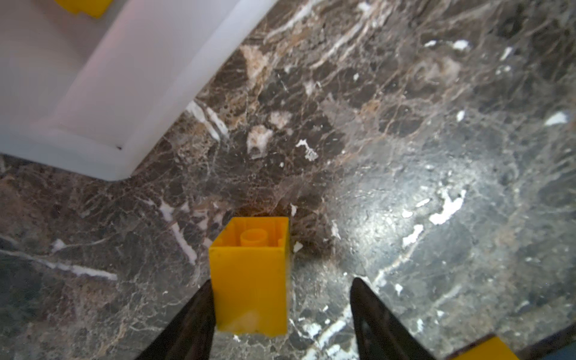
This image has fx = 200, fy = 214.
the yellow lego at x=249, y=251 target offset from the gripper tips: 0.013 m to the left, 0.024 m up, 0.001 m back.
